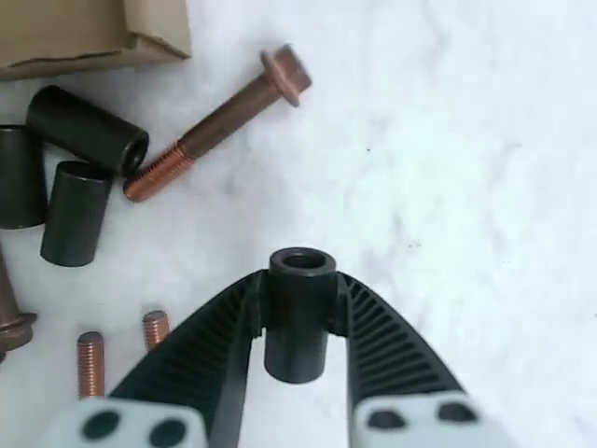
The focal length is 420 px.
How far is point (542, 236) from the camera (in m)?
0.15
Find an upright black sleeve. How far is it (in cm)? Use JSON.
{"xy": [298, 313], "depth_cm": 11.9}
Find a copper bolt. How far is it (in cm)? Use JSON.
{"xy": [219, 124], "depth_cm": 13.6}
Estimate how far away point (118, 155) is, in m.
0.13
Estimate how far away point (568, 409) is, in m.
0.17
